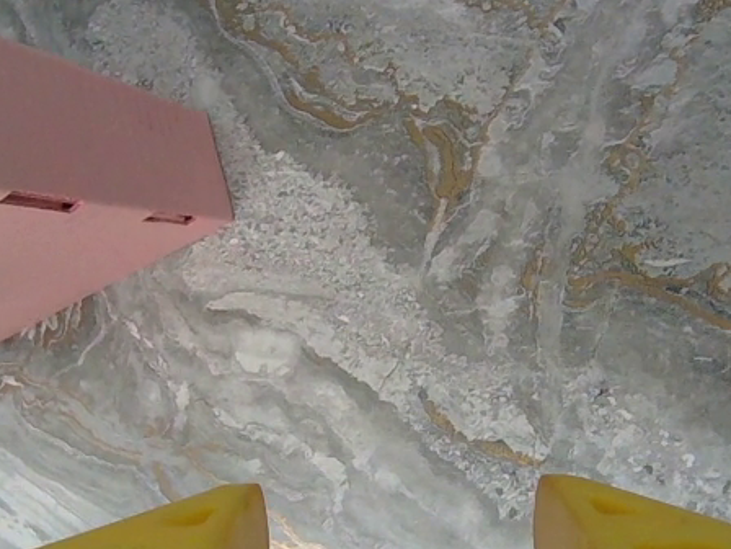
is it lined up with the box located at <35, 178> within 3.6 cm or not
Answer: No.
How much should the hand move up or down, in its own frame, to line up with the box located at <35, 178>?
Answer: 2.9 cm up.
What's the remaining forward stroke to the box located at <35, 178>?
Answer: Around 7.0 cm.
